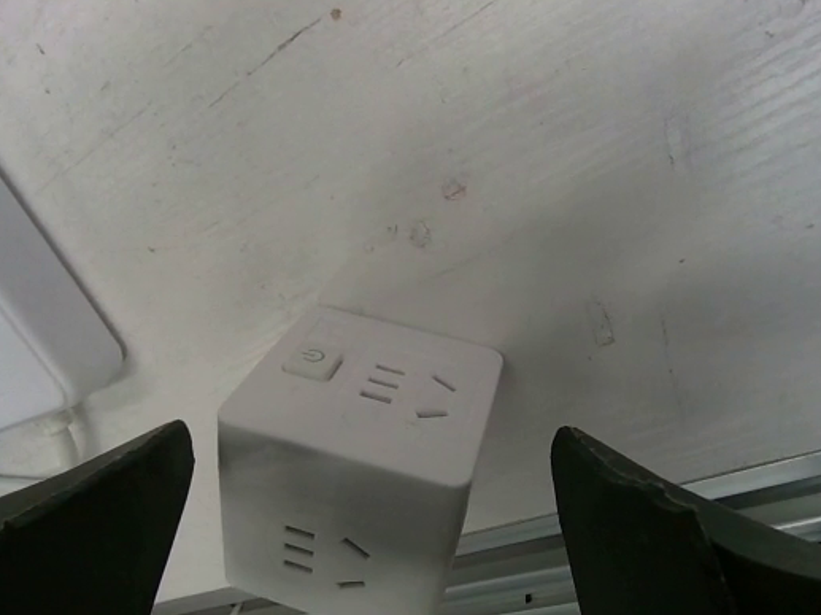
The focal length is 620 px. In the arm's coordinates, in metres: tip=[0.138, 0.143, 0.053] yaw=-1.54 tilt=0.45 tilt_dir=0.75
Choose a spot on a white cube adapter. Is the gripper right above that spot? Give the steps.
White cube adapter: at (353, 431)
Spot straight below the gripper: (371, 442)
Error right in the picture ≈ -0.002 m
Error up in the picture ≈ 0.008 m
Picture right, in the arm's axes = (cos(yaw), sin(yaw)) = (cos(-1.54), sin(-1.54)) = (0.031, -1.000)
Picture up, in the arm's axes = (-sin(yaw), cos(yaw)) = (1.000, 0.031)
Move = error right × picture right + error up × picture up = -0.002 × (0.031, -1.000) + 0.008 × (1.000, 0.031) = (0.008, 0.002) m
Goal = tip + move = (0.138, 0.143) + (0.008, 0.002) = (0.146, 0.145) m
Distance to move = √(0.008² + 0.002²) = 0.008 m
Lined up (within 0.02 m)? 0.008 < 0.02, so yes
